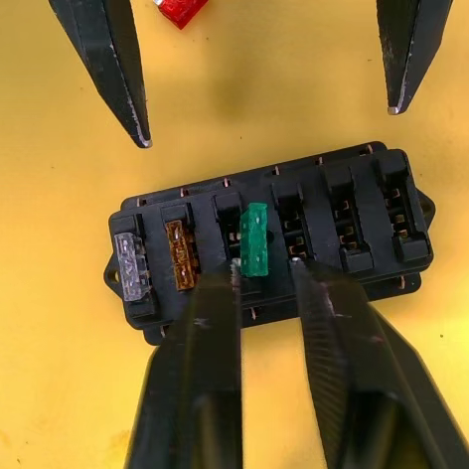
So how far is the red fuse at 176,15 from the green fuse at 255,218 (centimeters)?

8.9

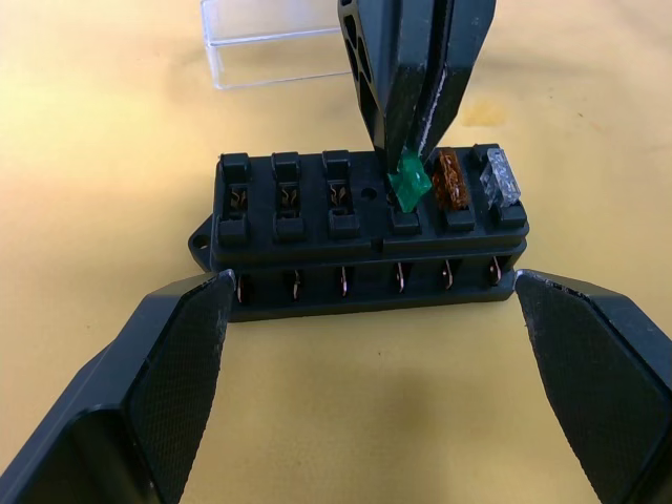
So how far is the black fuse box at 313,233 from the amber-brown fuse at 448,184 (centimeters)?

4.5

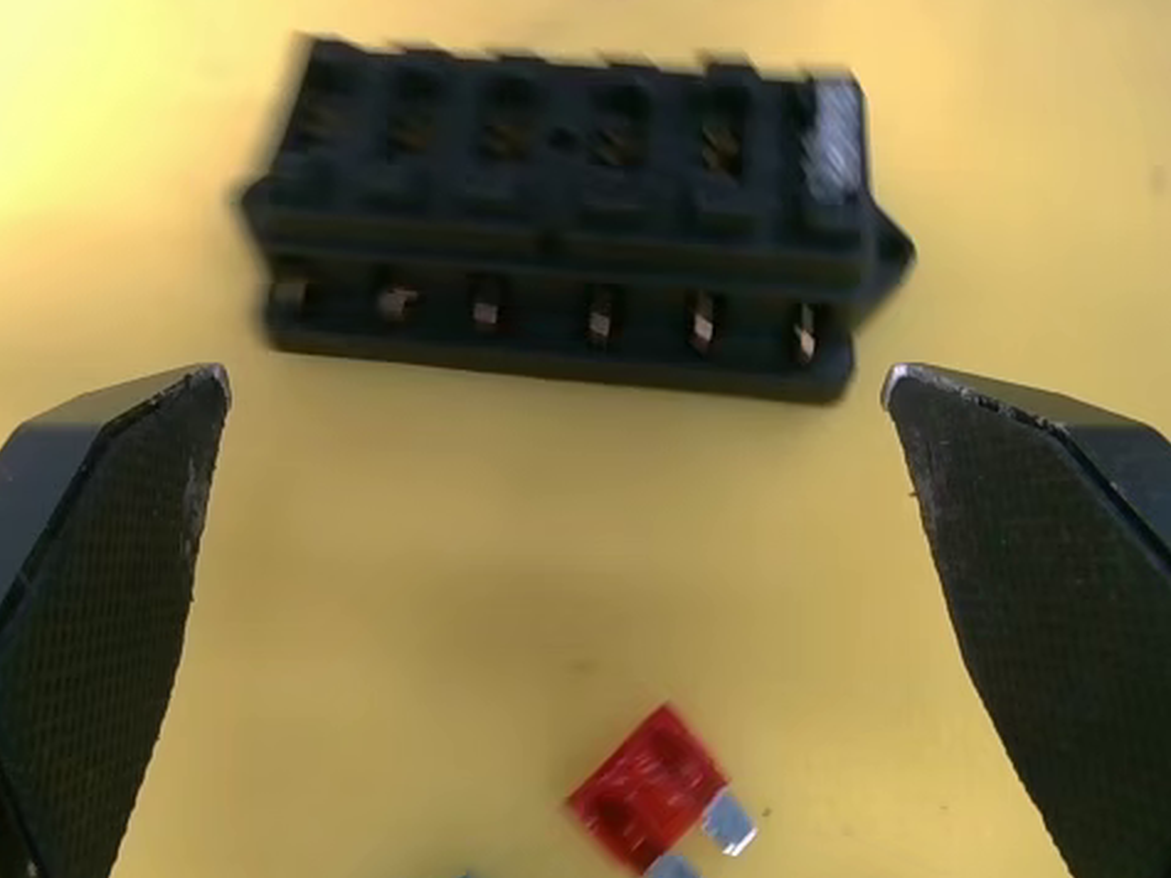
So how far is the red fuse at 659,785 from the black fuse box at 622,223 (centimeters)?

7.8

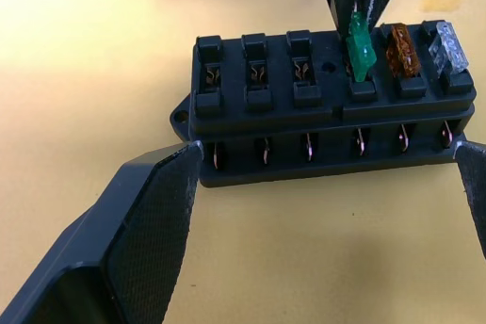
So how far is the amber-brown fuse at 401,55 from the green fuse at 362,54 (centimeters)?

1.8

